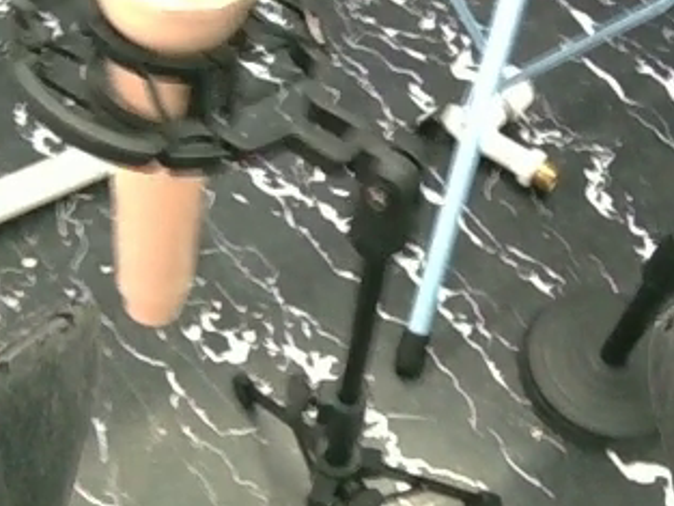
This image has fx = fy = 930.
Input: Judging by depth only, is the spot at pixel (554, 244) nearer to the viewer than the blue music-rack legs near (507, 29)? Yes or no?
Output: no
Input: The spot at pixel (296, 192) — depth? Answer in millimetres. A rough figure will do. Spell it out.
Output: six hundred fifty-four millimetres
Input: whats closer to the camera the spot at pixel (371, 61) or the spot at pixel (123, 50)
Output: the spot at pixel (123, 50)
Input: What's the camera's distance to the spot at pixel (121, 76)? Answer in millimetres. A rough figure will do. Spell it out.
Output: two hundred sixty-one millimetres
